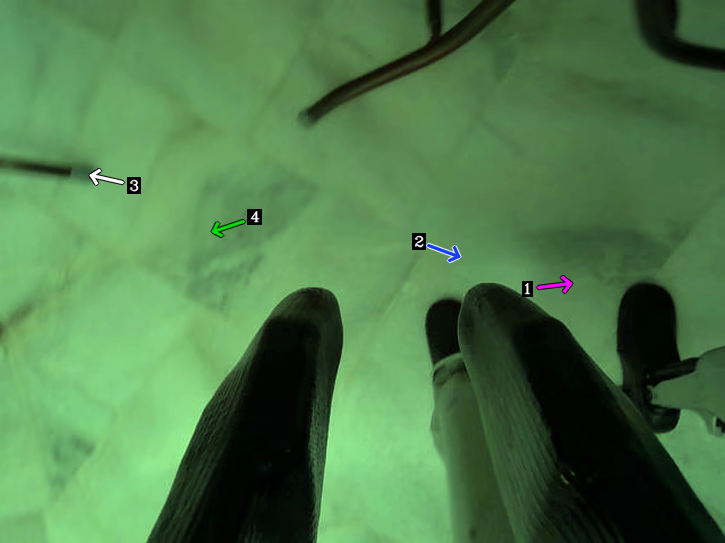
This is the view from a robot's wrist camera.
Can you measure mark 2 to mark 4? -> 37.8 cm.
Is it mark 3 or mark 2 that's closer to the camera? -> Mark 2.
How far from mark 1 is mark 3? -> 79.4 cm.
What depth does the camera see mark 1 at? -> 63.7 cm.
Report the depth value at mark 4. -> 72.1 cm.
